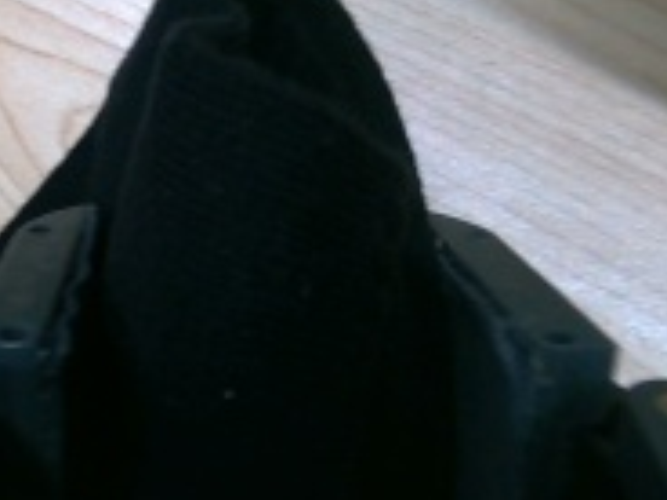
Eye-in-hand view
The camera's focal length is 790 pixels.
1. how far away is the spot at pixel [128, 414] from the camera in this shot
Around 73 millimeters
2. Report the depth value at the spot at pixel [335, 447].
Around 75 millimeters
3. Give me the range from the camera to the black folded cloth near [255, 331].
Around 70 millimeters
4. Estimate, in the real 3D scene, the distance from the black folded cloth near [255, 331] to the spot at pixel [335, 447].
Around 14 millimeters
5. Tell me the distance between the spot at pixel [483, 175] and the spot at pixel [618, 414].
Around 56 millimeters
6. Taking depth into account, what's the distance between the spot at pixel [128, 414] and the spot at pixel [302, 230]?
Around 24 millimeters
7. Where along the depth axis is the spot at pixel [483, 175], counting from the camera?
Around 123 millimeters
